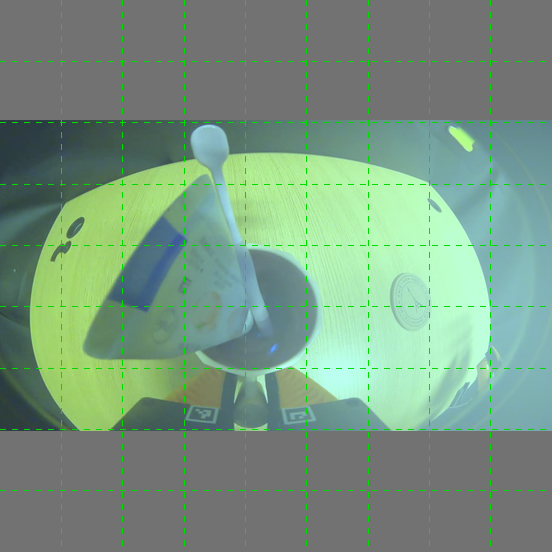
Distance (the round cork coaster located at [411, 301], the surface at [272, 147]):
0.390 metres
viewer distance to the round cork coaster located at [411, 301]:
0.210 metres
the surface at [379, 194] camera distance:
0.293 metres
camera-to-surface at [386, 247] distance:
0.240 metres
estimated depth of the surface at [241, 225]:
0.222 metres
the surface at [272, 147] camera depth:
0.290 metres
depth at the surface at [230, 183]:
0.252 metres
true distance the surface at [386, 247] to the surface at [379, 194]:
0.147 metres
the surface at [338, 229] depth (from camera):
0.239 metres
